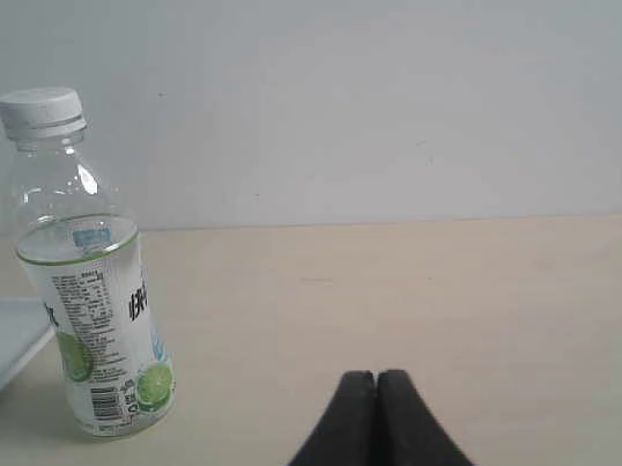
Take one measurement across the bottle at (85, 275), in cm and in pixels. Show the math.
Real span ≈ 21.6 cm
Endpoints: (38, 88), (125, 433)
Apparent span = √((125 - 38)² + (433 - 88)²) = 356 px
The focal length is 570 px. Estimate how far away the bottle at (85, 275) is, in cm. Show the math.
Depth = focal length × real span / apparent span = 570 × 21.6 / 356 = 34.6 cm
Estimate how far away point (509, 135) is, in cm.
63.9
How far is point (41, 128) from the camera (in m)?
0.297
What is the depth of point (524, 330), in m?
0.469
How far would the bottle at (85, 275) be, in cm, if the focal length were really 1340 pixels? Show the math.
Depth = focal length × real span / apparent span = 1340 × 21.6 / 356 = 81.3 cm
